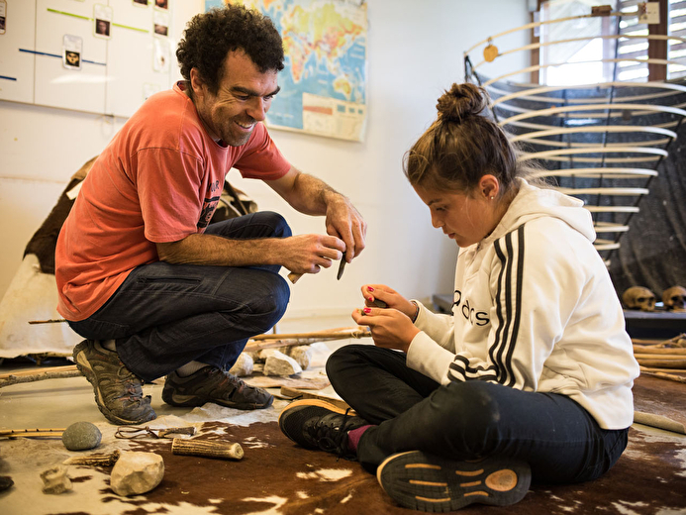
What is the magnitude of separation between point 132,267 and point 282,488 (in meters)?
0.84

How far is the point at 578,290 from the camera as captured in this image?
1.07m

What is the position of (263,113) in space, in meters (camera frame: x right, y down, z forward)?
(-0.24, -0.44, 1.73)

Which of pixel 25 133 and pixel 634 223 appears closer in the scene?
pixel 25 133

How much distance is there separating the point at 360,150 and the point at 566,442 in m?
3.30

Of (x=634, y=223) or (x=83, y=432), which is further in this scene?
(x=634, y=223)

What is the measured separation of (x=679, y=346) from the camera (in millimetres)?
2877

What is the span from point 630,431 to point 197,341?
1.28 m

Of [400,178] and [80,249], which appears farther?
[400,178]

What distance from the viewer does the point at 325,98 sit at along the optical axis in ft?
12.9

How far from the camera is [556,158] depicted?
12.0ft

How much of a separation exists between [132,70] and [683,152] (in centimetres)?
362

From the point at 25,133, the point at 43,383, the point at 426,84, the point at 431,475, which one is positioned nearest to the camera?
the point at 431,475

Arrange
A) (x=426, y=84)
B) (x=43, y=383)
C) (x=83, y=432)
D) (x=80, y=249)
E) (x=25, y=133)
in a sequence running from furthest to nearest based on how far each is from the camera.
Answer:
(x=426, y=84), (x=25, y=133), (x=43, y=383), (x=80, y=249), (x=83, y=432)

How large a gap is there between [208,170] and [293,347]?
1.07 meters

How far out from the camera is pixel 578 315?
44.0 inches

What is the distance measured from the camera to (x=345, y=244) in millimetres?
1799

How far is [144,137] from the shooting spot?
1.57 metres

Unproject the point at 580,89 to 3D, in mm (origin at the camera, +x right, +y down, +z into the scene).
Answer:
(1756, -1240, 4177)

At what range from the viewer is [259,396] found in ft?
5.94

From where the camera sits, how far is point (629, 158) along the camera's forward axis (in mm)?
3677

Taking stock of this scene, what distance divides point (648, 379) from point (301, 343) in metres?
1.47

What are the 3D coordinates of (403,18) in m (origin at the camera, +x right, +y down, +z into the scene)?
(0.46, -1.80, 4.29)
